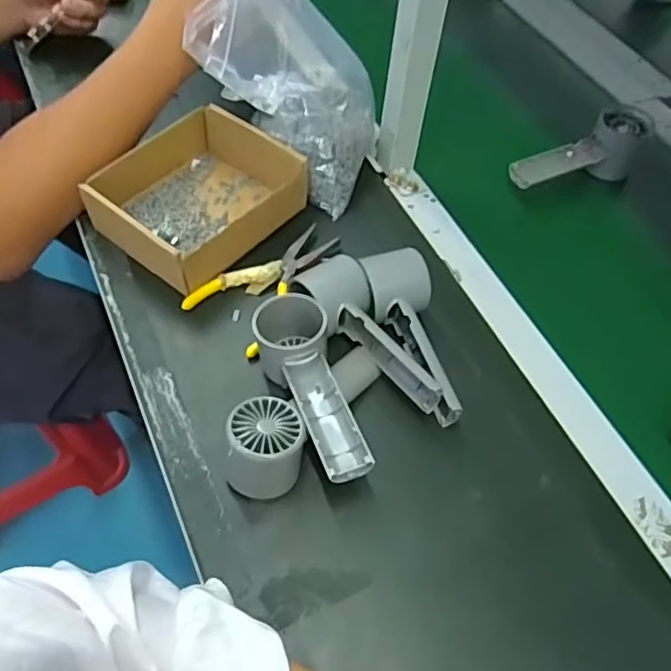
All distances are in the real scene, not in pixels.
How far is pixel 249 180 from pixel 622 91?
0.501 meters

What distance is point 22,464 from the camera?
1.313 meters

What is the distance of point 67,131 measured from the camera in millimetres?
592

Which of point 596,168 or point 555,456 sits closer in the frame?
point 555,456

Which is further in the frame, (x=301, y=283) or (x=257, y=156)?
(x=257, y=156)

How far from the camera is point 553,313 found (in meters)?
0.595

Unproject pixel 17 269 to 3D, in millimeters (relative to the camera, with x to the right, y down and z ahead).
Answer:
(-306, -60, 590)

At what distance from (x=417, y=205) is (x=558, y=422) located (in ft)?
0.886

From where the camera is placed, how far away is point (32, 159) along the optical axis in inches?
22.58

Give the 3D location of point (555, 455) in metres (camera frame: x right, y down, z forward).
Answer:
(0.173, 0.096, 0.469)

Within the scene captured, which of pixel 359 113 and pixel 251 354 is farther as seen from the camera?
pixel 359 113

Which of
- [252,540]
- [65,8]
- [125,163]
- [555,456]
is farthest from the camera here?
[65,8]

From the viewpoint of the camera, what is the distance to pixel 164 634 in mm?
325

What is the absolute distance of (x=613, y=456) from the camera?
1.531 feet

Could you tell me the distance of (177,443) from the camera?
46.3 centimetres

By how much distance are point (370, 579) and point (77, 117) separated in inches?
19.64

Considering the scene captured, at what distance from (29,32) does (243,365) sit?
538 millimetres

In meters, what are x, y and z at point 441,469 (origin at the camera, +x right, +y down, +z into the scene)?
(0.082, 0.106, 0.459)

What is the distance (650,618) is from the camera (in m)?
0.402

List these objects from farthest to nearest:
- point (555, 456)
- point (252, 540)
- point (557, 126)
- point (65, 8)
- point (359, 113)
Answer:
point (557, 126) → point (65, 8) → point (359, 113) → point (555, 456) → point (252, 540)

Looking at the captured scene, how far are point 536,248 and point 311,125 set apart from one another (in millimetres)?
254

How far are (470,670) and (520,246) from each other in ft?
1.351

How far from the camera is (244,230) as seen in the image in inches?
21.96
